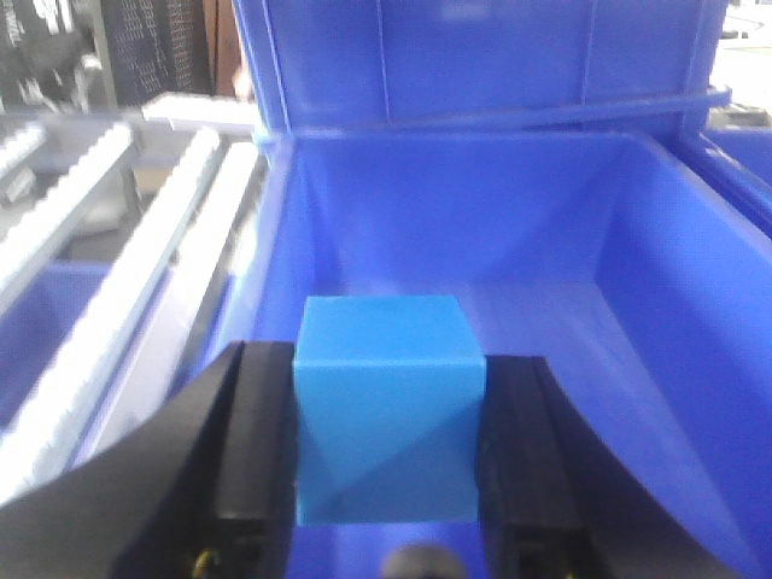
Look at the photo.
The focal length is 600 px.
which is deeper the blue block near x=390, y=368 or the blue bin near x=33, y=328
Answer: the blue bin
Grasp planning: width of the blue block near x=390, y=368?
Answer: roughly 1.3 inches
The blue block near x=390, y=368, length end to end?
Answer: roughly 1.8 inches
